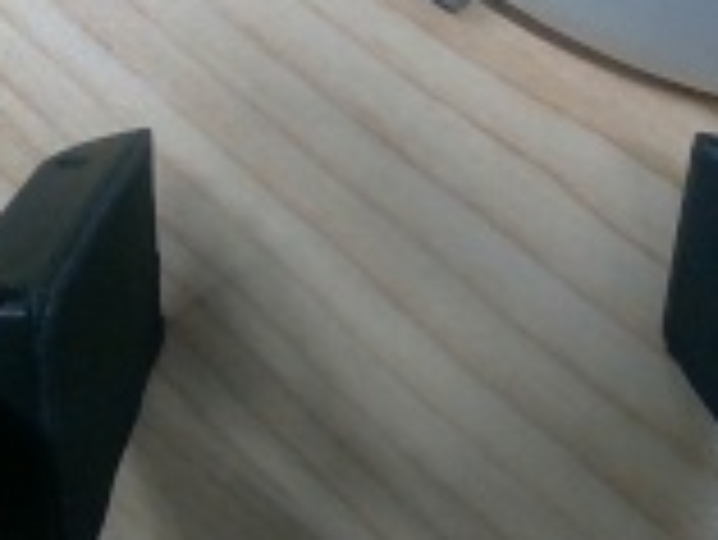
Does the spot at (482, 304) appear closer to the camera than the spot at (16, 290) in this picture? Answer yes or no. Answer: no
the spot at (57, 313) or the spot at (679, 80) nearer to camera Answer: The spot at (57, 313).
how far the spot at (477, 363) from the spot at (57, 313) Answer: Best guess: 2.1 inches.
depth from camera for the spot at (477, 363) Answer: 4.3 inches, roughly.
